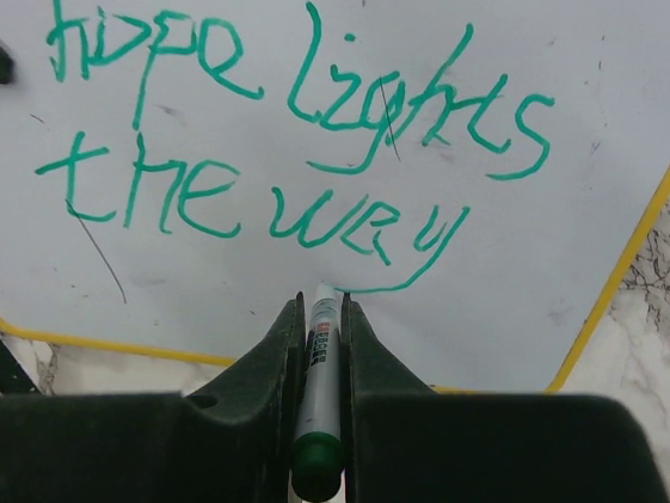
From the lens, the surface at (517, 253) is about 20.2 cm away.
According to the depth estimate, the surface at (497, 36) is 16.2 cm from the camera.
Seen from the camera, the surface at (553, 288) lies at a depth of 20.9 cm.
